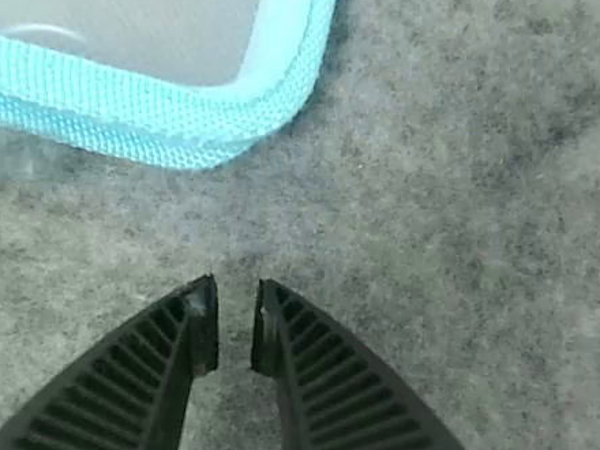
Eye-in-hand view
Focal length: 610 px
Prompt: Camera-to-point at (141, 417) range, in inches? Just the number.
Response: 3.7

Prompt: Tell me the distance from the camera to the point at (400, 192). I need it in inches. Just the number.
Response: 5.7

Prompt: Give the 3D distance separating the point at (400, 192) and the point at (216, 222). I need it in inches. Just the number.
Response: 1.7

